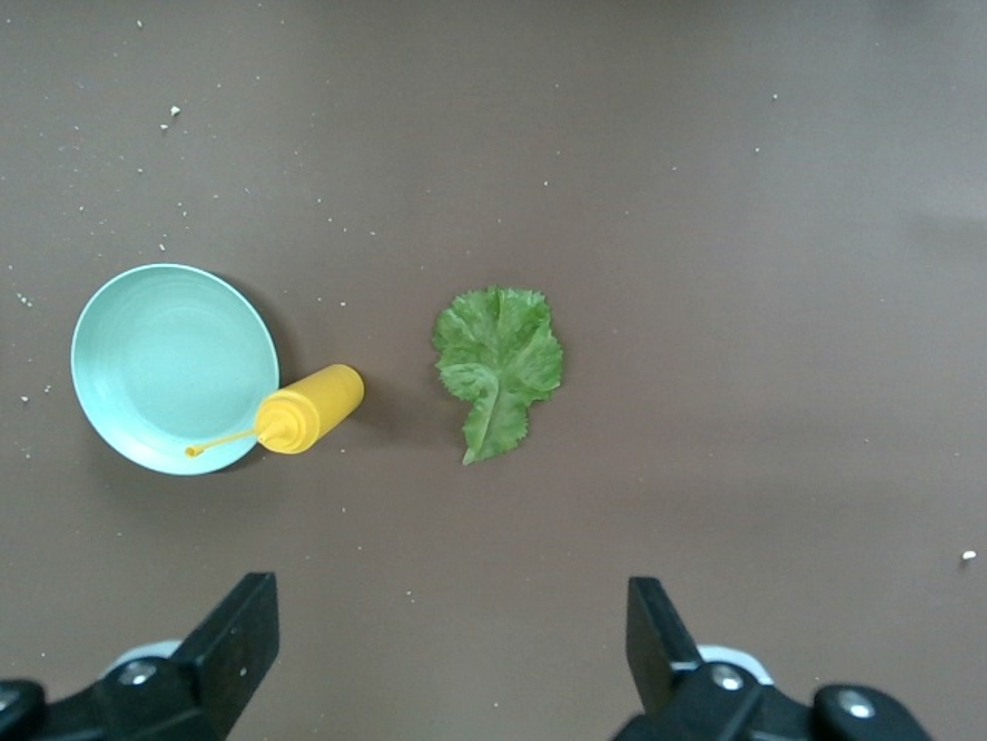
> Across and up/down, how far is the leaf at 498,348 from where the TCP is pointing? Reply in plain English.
1.6 centimeters to the right and 3.8 centimeters up.
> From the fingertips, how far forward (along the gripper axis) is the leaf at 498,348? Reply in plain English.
Estimated 39.2 centimeters.
